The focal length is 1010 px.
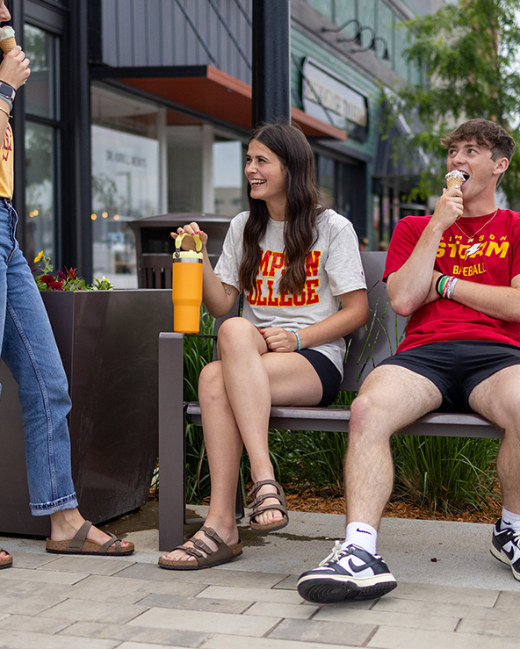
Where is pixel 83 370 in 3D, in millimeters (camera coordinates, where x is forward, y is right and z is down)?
(3591, -627, 163)

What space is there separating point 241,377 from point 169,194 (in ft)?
33.8

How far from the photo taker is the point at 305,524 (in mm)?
3891

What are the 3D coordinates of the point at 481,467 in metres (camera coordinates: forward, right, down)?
(4.10, 0.89, 0.58)

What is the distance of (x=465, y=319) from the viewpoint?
3497 millimetres

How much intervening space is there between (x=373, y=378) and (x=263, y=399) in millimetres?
369

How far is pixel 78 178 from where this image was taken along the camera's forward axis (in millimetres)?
10448

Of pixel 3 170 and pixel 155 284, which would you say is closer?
pixel 3 170

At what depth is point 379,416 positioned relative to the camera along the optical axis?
123 inches

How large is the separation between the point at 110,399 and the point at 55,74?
7.29m

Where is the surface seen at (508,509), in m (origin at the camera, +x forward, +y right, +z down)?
(3.24, 0.79, 0.59)

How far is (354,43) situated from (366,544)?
18964 mm

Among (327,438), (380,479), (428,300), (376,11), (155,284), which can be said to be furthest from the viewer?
(376,11)

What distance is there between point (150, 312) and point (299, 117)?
9233 mm

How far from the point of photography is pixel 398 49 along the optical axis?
24.8 metres

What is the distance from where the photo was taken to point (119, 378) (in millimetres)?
3778

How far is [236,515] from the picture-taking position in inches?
155

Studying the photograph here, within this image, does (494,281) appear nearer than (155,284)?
Yes

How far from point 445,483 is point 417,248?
1110mm

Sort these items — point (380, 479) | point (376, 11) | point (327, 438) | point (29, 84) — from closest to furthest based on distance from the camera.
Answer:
point (380, 479), point (327, 438), point (29, 84), point (376, 11)

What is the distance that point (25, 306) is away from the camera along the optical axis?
3.37m

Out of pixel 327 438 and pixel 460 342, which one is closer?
pixel 460 342

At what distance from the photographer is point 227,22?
13455mm
